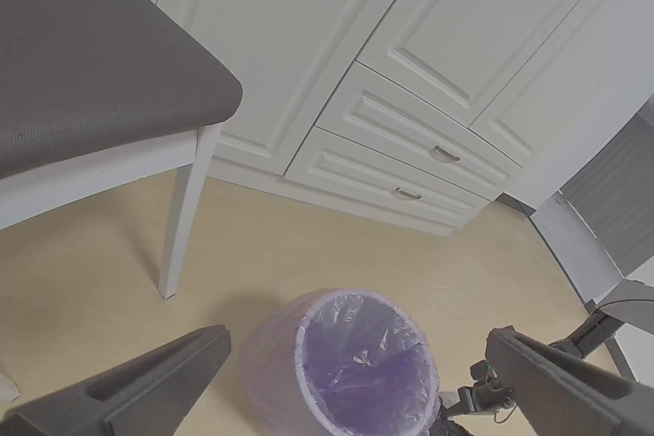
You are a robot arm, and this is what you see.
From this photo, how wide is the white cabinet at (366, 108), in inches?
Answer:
6.9 inches
